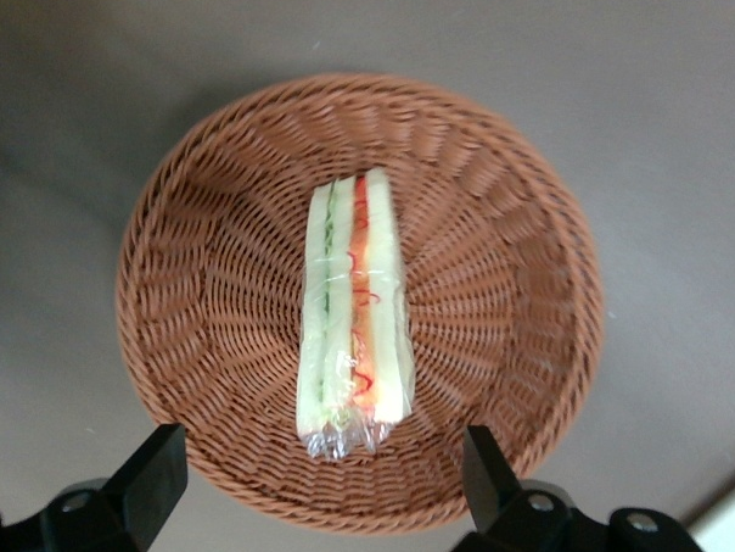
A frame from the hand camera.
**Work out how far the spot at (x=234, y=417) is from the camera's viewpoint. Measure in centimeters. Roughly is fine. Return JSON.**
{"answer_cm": 34}

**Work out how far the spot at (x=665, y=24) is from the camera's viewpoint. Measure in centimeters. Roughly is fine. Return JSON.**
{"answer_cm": 28}

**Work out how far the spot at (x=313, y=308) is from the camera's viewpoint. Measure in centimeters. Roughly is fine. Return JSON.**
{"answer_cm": 24}

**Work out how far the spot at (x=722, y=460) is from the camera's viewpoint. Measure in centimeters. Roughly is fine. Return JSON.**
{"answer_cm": 35}

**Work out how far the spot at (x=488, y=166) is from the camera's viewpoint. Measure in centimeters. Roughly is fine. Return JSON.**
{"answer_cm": 27}

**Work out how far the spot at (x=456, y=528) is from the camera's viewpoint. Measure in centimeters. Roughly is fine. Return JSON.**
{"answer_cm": 38}

